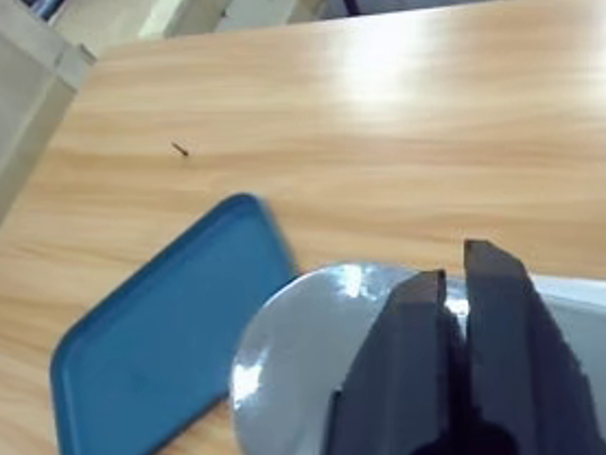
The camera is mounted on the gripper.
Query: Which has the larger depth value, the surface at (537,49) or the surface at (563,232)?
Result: Looks like the surface at (537,49).
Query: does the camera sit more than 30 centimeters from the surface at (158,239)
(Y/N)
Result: Y
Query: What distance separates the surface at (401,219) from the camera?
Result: Around 47 centimeters.
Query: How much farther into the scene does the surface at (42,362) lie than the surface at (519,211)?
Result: Close to 23 centimeters.
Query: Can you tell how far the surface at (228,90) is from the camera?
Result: Depth: 69 centimeters.
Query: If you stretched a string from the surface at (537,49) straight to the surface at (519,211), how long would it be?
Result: Around 14 centimeters.
